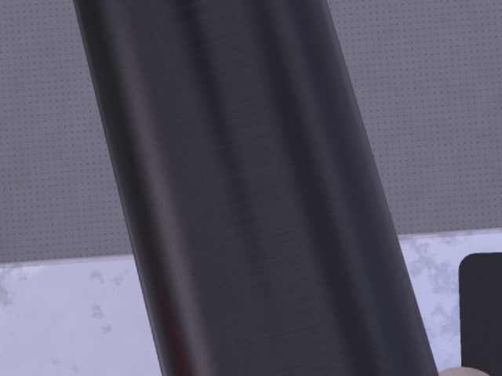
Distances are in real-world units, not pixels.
### Please compute the straight-line distance between the point at [409, 238] and the point at [278, 233].
approximately 0.452 meters

### For this image, determine the depth of the point at [278, 233].
approximately 0.242 meters

### Which one is deeper in the image, the point at [129, 29] or the point at [349, 48]?
the point at [349, 48]

### Quick check: how far is the point at [349, 48] from the point at [52, 236]?
approximately 0.440 meters

### How far does the camera sit from the point at [423, 171]?
approximately 1.471 meters

### For the log: distance between the point at [99, 357] and the point at [423, 171]?
approximately 0.851 meters

### Compute the depth of the point at [99, 357] in camera coordinates.
approximately 0.685 meters

